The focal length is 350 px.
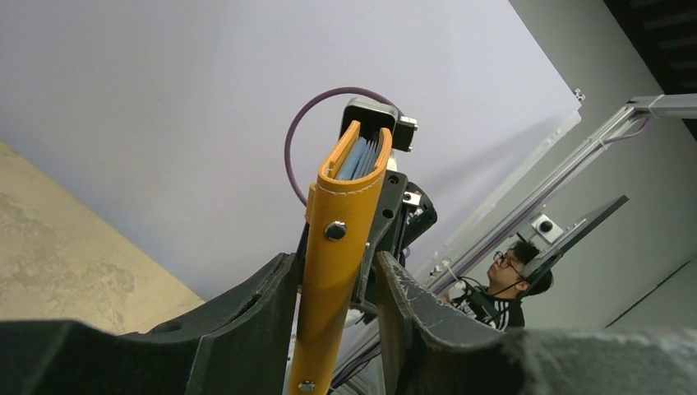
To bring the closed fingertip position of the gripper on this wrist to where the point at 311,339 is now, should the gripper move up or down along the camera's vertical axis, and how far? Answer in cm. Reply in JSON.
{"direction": "down", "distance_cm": 2.8}

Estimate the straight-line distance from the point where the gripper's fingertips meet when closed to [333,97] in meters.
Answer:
0.622

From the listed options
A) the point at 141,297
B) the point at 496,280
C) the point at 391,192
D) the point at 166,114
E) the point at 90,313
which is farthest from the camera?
the point at 496,280

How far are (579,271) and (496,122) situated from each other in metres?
2.316

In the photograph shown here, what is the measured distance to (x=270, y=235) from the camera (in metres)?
0.774

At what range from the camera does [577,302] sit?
2629 millimetres

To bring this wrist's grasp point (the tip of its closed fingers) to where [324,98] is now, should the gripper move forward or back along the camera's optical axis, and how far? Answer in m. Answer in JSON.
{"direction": "forward", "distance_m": 0.566}

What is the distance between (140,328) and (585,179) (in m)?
2.653

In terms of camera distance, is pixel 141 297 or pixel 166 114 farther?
pixel 166 114

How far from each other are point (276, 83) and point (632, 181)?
267.8 cm

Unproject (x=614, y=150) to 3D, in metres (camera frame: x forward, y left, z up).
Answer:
(2.334, -1.740, 0.339)

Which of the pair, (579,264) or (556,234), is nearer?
(556,234)

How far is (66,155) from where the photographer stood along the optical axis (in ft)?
2.287

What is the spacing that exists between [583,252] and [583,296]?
1.213 feet

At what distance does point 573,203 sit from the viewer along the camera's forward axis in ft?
7.912

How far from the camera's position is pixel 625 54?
2.112 metres

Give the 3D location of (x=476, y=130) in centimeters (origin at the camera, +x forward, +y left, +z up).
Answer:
(79.2, -27.5, 15.8)

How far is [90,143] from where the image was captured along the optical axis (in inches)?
27.49

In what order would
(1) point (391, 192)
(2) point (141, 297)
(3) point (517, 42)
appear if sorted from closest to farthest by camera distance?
(1) point (391, 192), (2) point (141, 297), (3) point (517, 42)

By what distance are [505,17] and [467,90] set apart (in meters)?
0.164

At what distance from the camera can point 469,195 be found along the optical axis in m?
0.835

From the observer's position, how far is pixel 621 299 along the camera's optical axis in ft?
8.674

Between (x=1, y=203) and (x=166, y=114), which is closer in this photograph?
(x=1, y=203)

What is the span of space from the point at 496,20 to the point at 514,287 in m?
1.126

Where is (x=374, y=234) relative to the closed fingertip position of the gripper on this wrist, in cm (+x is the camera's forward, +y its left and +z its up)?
(6.6, -2.0, 0.4)

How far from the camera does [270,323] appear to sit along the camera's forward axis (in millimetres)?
95

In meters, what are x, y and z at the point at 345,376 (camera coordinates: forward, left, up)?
(0.814, 0.019, -0.406)
